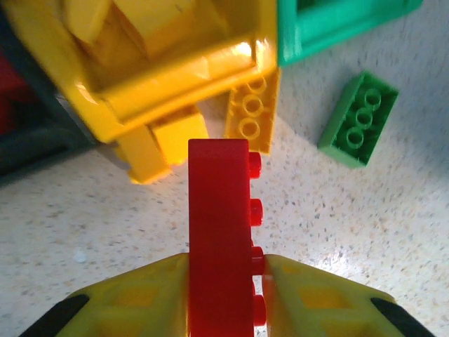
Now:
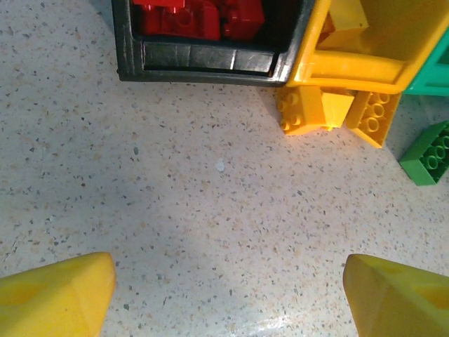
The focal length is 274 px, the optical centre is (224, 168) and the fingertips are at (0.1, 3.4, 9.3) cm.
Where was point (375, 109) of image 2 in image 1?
[248, 106]
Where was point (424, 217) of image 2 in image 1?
[373, 200]
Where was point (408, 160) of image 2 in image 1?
[323, 145]
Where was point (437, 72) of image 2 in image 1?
[306, 23]
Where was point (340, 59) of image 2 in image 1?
[144, 84]
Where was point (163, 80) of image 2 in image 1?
out of view
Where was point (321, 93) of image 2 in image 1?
[151, 132]
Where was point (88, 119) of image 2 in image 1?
out of view
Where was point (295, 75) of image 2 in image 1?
[99, 132]
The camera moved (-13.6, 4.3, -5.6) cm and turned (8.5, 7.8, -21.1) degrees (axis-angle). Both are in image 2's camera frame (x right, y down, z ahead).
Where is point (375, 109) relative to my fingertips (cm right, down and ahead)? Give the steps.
In image 1: (248, 106)
Lens distortion: small
Corrected for the turn = (248, 106) rotated by (-8.5, -7.8, 21.1) degrees = (224, 153)
Disparity in x = 224 - 375 = -151 px
Pixels from centre = 224 - 224 = 0 px
Depth = (focal length · move right - pixels from centre · move ahead) / disparity = (274 · (-13.6) - 0 · (-5.6)) / (-151) = (-3726.4 - 0) / (-151) = -3726.4 / (-151) = 24.7 cm
Right of the camera ≈ 13.8 cm
Down from the camera ≈ -5.3 cm
From the fingertips = (right, down, depth) - fingertips = (13.8, -5.3, 24.7) - (0.1, 3.4, 9.3) = (13.7, -8.7, 15.4) cm
Between the fingers? no
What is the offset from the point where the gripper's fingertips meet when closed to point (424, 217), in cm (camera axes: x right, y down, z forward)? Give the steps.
In image 1: (373, 200)
Lens distortion: small
Corrected for the turn = (373, 200) rotated by (-8.5, -7.8, 21.1) degrees = (306, 283)
Disparity in x = 306 - 424 = -118 px
Pixels from centre = 306 - 224 = 82 px
Depth = (focal length · move right - pixels from centre · move ahead) / disparity = (274 · (-13.6) - 82 · (-5.6)) / (-118) = (-3726.4 - (-459.2)) / (-118) = -3267.2 / (-118) = 27.7 cm
Right of the camera ≈ 20.5 cm
Down from the camera ≈ 5.0 cm
From the fingertips = (right, down, depth) - fingertips = (20.5, 5.0, 27.7) - (0.1, 3.4, 9.3) = (20.4, 1.6, 18.4) cm
Between the fingers? no
